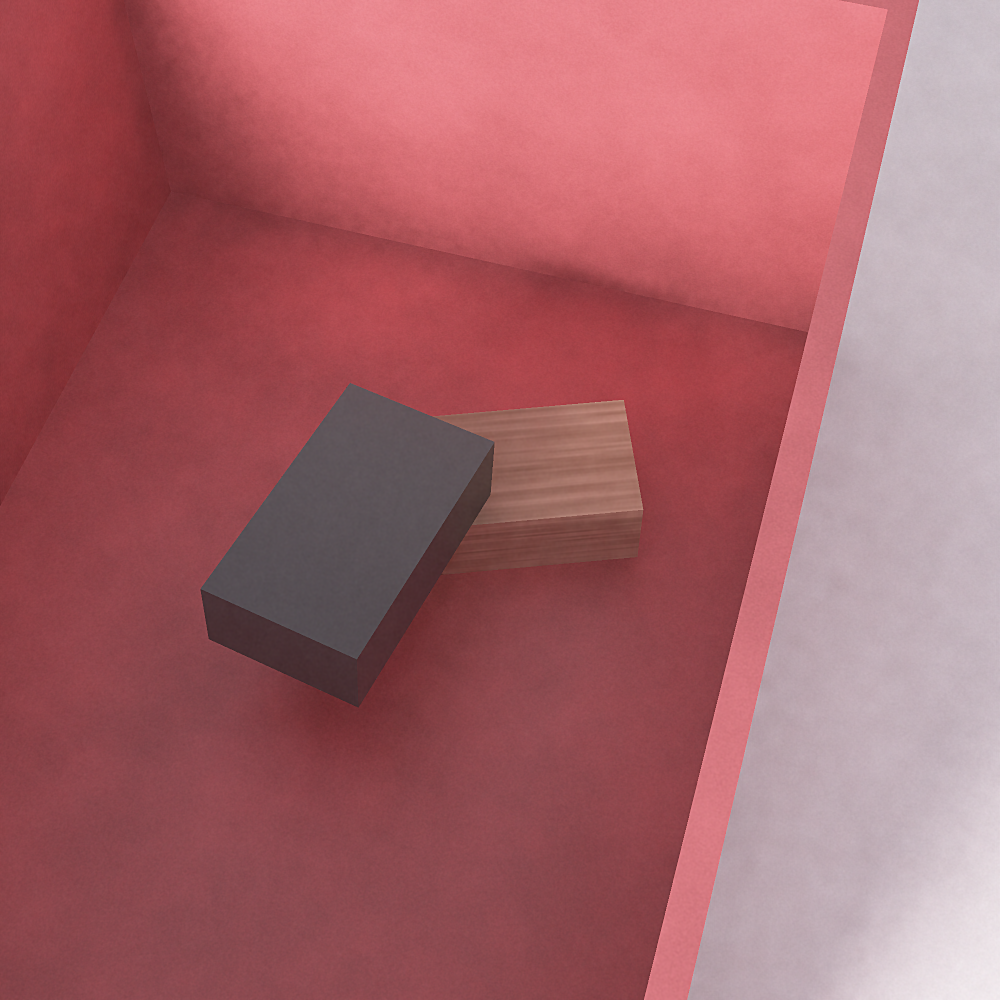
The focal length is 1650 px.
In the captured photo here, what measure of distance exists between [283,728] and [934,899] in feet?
0.75

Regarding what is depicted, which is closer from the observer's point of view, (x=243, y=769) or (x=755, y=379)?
(x=243, y=769)

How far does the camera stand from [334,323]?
68.1 cm

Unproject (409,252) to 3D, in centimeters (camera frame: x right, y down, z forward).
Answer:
(-3.8, -10.5, 70.2)

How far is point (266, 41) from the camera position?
630mm

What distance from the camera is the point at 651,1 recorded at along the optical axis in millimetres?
562

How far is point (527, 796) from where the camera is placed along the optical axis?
0.57 metres

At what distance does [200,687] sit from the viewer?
1.940 feet

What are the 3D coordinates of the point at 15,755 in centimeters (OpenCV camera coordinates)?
(-16.9, 8.9, 57.7)

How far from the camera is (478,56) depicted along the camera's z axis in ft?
1.99

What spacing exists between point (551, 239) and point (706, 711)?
0.687 ft

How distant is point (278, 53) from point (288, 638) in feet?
0.79

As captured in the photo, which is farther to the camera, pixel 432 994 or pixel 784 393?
pixel 784 393

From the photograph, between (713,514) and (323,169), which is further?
(323,169)

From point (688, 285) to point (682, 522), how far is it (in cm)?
10.7

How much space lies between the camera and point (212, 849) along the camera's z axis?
55.8cm

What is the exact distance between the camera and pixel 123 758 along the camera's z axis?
576 mm

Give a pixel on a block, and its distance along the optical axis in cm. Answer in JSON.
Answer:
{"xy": [349, 543], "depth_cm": 54.3}
